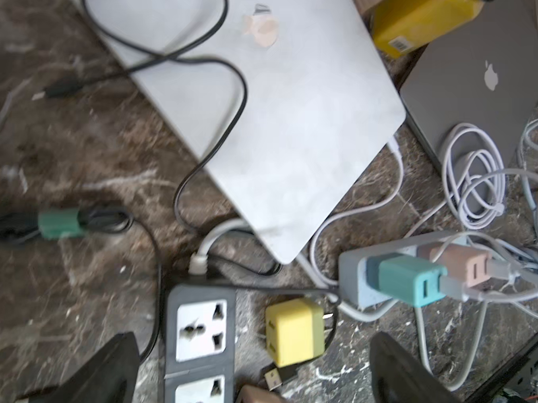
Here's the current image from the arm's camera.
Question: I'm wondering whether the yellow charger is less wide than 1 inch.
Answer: Nope

